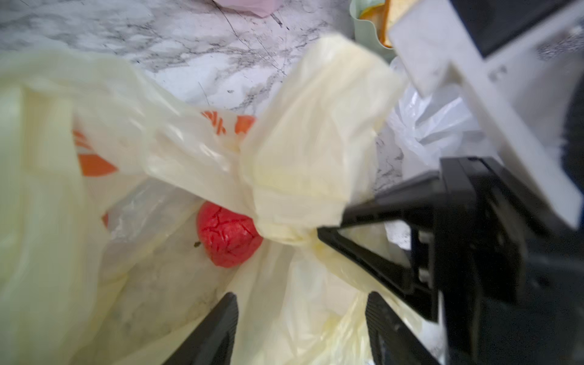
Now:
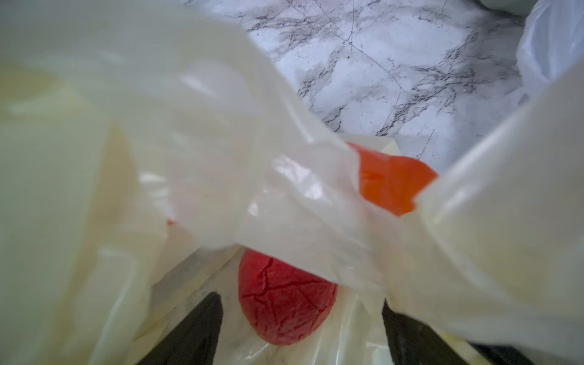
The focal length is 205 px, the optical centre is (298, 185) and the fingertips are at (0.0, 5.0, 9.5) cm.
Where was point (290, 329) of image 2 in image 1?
[233, 248]
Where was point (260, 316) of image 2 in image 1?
[214, 240]
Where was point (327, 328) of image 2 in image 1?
[262, 253]
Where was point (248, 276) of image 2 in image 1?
[205, 217]
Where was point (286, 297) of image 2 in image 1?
[231, 227]
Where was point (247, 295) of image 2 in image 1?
[205, 228]
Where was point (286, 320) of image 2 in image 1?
[231, 241]
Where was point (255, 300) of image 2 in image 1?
[211, 231]
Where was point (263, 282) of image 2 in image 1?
[215, 219]
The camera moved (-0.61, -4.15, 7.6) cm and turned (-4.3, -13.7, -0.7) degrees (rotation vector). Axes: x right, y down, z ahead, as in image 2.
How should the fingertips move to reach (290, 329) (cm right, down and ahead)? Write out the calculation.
In image 1: (233, 248)
Lens distortion: small
With the camera's turn undone = (233, 248) rotated by (4.3, 13.7, 0.7) degrees = (284, 229)
Parallax in y = 229 - 329 = -100 px
Pixels from centre = 229 - 185 = 44 px
Depth = (focal length * move down - pixels from centre * move ahead) / parallax = (205 * (-4.15) - 44 * 7.6) / (-100) = (-850.75 - 334.4) / (-100) = -1185.15 / (-100) = 11.9 cm
Right of the camera ~ -0.5 cm
Down from the camera ~ 7.9 cm
Offset = (right, down, depth) - fingertips = (-0.5, 7.9, 11.9) - (0.0, 5.0, 9.5) = (-0.5, 2.9, 2.4) cm
If I closed now, would that point be between the fingertips? no
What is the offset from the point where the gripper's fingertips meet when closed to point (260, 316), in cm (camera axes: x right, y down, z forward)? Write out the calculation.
In image 1: (214, 240)
Lens distortion: small
With the camera's turn undone = (214, 240) rotated by (4.3, 13.7, 0.7) degrees = (267, 220)
Parallax in y = 220 - 316 = -96 px
Pixels from centre = 220 - 185 = 35 px
Depth = (focal length * move down - pixels from centre * move ahead) / parallax = (205 * (-4.15) - 35 * 7.6) / (-96) = (-850.75 - 266) / (-96) = -1116.75 / (-96) = 11.6 cm
Right of the camera ~ -2.2 cm
Down from the camera ~ 6.9 cm
Offset = (right, down, depth) - fingertips = (-2.2, 6.9, 11.6) - (0.0, 5.0, 9.5) = (-2.2, 1.9, 2.1) cm
If I closed now, would that point be between the fingertips? no
